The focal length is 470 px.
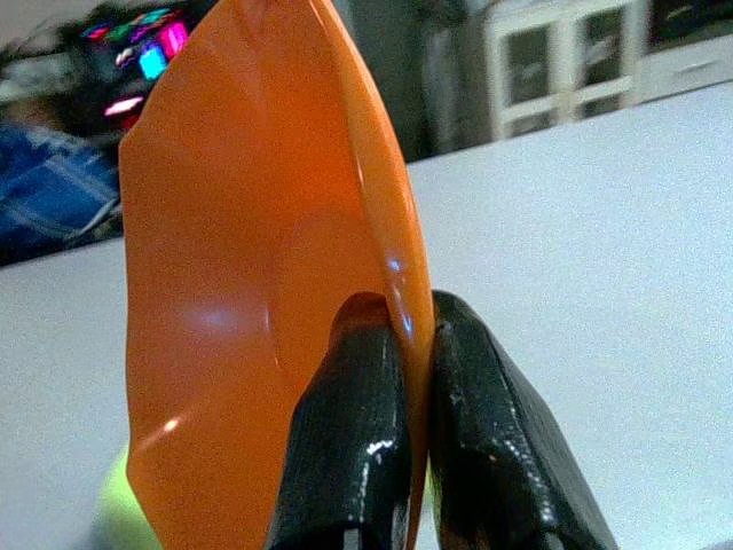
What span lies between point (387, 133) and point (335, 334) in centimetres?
3.4

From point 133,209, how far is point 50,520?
0.20 meters

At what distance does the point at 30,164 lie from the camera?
0.89 m

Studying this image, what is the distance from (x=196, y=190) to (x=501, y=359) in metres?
0.15

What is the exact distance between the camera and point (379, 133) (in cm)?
7.4

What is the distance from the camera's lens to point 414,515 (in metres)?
0.07

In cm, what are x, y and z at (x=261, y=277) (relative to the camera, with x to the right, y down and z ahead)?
(-4.2, 0.5, 18.6)

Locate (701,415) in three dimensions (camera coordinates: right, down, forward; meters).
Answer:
(0.168, 0.074, 0.227)

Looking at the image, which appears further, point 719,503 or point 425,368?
point 719,503

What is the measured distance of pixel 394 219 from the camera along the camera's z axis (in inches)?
2.87

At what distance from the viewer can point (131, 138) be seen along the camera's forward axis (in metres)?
0.18

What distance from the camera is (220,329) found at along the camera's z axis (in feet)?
0.64

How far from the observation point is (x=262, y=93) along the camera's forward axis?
0.464 ft

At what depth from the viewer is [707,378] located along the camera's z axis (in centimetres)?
24.5

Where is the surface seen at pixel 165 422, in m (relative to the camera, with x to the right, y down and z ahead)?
(-0.086, 0.067, 0.198)

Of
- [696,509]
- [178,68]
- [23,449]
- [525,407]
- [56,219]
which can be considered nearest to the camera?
[525,407]

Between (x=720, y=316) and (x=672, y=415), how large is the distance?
9.3 centimetres

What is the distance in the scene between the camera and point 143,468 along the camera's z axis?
0.19 metres

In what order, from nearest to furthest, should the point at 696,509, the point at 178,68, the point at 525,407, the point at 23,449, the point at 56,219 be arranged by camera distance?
the point at 525,407 → the point at 178,68 → the point at 696,509 → the point at 23,449 → the point at 56,219

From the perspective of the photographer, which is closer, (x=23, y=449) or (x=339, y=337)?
(x=339, y=337)

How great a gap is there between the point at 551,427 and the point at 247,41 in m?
0.12

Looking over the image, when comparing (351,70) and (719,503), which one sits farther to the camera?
(719,503)

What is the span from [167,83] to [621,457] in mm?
252
